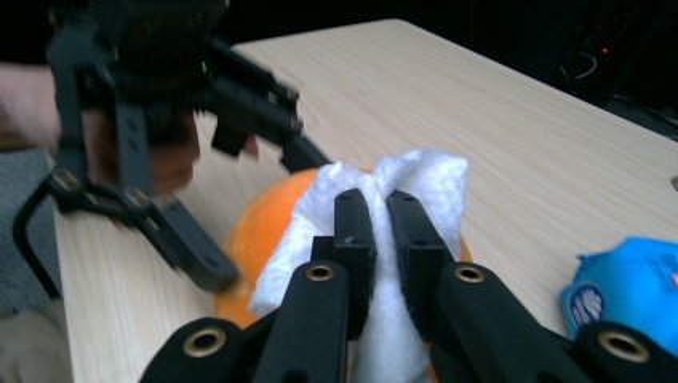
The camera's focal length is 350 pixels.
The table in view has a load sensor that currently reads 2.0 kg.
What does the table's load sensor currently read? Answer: The table's load sensor currently reads 2.0 kg.
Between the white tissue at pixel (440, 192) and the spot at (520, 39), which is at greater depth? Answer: The spot at (520, 39)
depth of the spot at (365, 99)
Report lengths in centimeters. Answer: 44.1 centimeters
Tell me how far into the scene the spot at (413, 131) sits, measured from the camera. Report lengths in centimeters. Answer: 39.2 centimeters
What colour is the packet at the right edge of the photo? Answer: Blue
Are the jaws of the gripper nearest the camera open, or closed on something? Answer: Closed on something
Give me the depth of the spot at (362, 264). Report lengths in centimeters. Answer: 7.3 centimeters
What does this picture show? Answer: A black gripper holds a white tissue against a round orange object on a light wooden table, with a second black gripper and a blue packet nearby.
